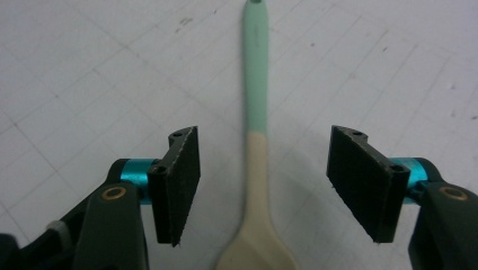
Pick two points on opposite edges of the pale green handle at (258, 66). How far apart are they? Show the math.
Actual size ≈ 1.3 cm
Edge pixels: (245, 66), (267, 66)
Size in the image = 267 - 245 = 22 px
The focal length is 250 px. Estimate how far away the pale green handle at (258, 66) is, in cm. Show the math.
Distance from the camera = focal length * actual size / size in the image = 250 * 1.3 / 22 = 14.8 cm
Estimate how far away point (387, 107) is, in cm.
13.2
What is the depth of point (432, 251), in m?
0.057
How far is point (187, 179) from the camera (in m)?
0.081
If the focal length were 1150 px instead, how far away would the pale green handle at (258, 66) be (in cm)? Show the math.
Distance from the camera = focal length * actual size / size in the image = 1150 * 1.3 / 22 = 68.0 cm
